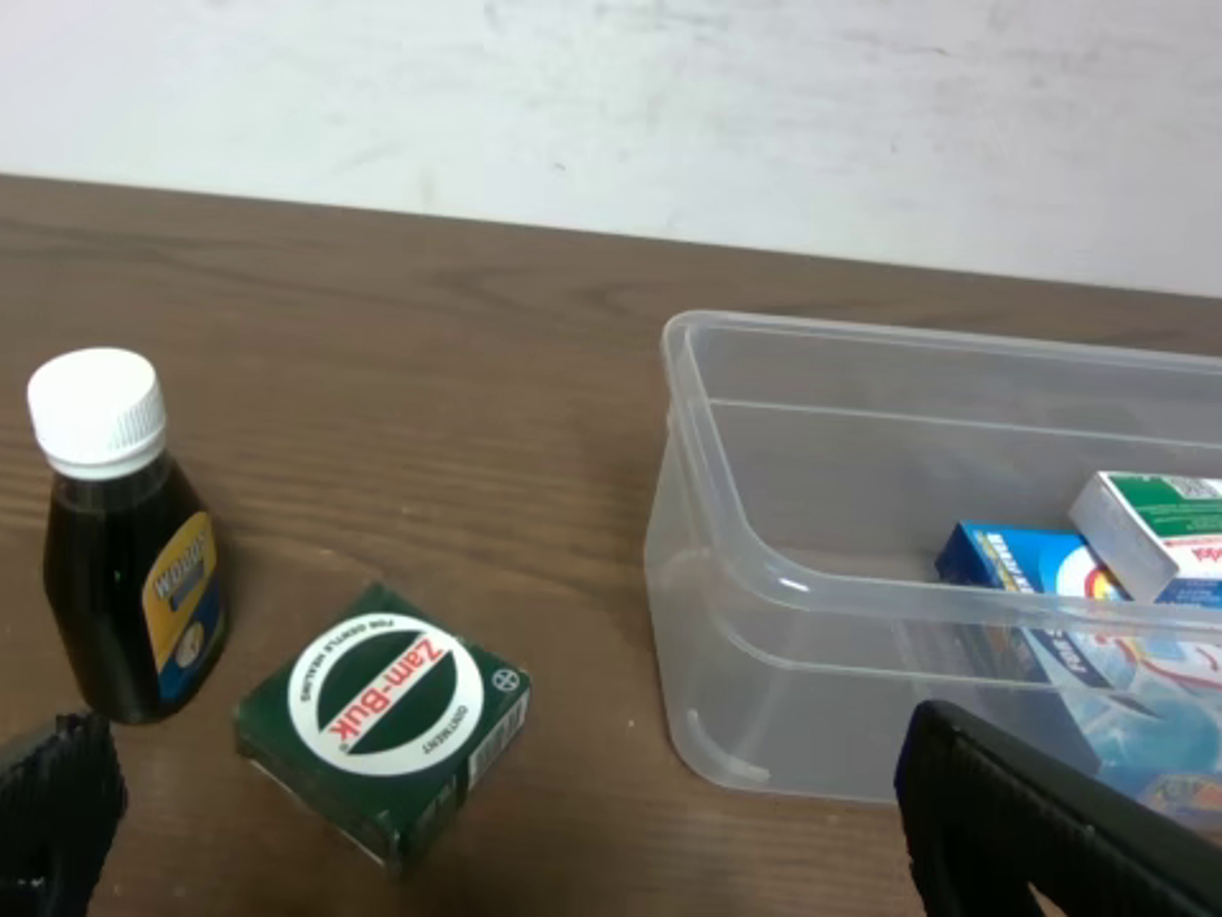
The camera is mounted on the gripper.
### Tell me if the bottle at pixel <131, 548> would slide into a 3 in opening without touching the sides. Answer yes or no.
yes

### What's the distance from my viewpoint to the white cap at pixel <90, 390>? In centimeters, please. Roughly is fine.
Close to 20 cm.

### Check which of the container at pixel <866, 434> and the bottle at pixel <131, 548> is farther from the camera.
Looks like the container.

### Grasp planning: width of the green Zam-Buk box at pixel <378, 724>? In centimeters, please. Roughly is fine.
I'd put it at 6 cm.

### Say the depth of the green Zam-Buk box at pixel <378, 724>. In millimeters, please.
231 mm or so.

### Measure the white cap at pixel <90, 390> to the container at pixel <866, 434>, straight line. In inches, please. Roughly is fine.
Roughly 10 in in a straight line.

